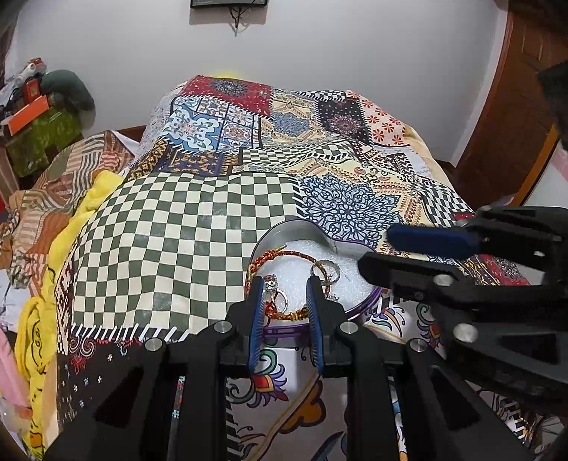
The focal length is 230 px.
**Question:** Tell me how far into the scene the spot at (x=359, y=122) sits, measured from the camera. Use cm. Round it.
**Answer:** ~60 cm

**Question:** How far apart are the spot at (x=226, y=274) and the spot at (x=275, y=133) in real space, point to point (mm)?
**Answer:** ~408 mm

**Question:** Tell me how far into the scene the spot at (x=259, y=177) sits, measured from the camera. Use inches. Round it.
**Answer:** ~10 in

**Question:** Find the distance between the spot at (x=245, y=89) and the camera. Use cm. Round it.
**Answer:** ~56 cm

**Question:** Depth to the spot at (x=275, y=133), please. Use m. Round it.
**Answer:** ~0.50 m

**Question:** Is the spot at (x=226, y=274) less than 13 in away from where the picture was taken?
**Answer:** yes

